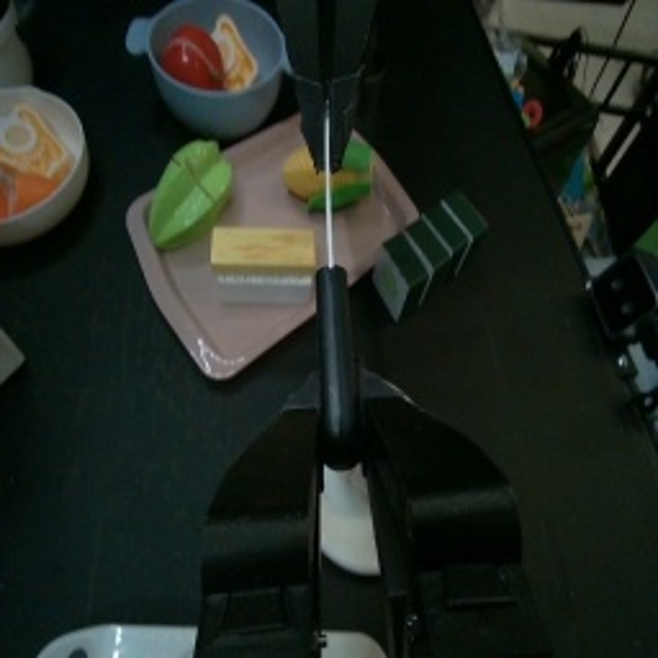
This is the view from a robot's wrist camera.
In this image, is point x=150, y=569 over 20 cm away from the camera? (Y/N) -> Y
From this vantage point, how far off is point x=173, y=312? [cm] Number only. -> 34.4
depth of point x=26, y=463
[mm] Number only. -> 292
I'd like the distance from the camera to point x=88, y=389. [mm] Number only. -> 318
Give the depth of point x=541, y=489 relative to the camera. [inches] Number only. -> 13.1
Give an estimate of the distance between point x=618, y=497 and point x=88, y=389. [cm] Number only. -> 44.2
